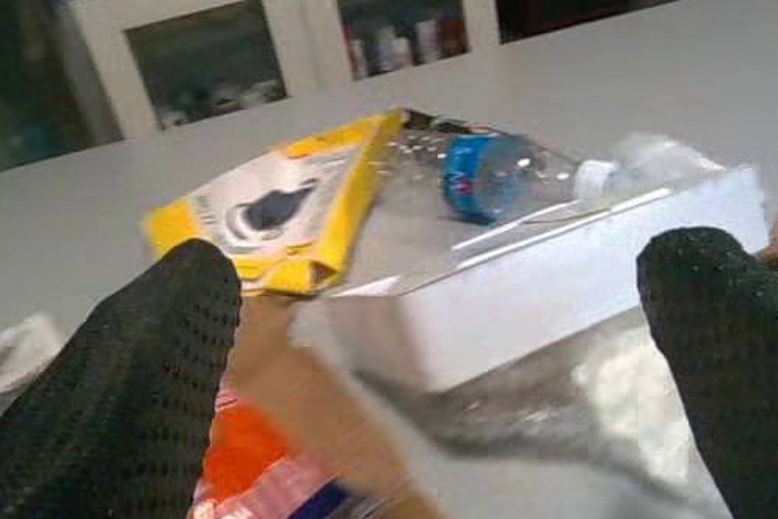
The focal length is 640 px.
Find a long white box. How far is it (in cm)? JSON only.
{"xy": [529, 284], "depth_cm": 19.2}
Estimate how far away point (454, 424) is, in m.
0.211
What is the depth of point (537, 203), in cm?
35.8
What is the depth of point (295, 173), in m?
0.464
